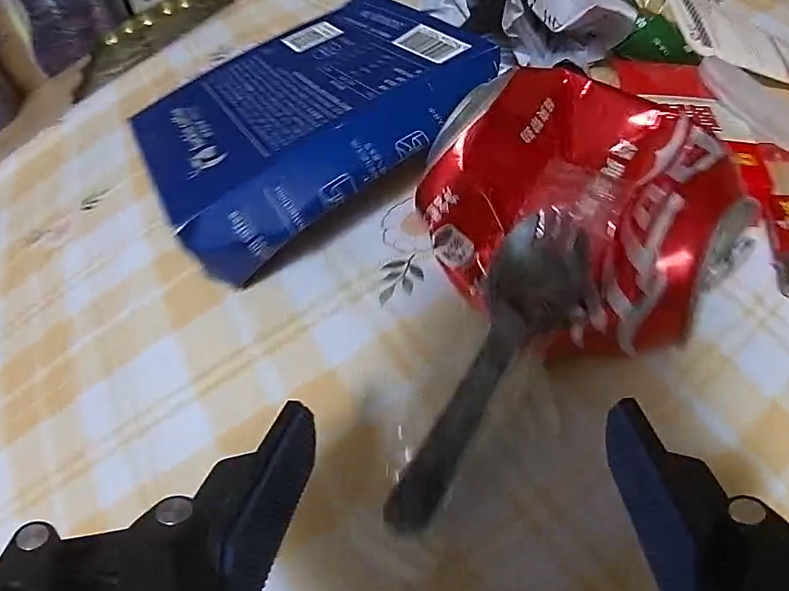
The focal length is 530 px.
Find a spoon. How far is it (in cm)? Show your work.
Pixel: (487, 377)
Opposite edges: (443, 500), (568, 217)
Span in the image = √((568 − 443)² + (500 − 217)²) = 309 px
Physical span ≈ 9.1 cm
Depth = focal length × physical span / span in the image = 530 × 9.1 / 309 = 15.6 cm
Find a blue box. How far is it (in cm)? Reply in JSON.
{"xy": [307, 128], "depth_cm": 19.1}
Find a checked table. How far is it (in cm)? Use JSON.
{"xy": [32, 351], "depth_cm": 19.1}
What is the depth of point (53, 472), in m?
0.153
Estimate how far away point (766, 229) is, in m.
0.190
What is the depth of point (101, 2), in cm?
47.9
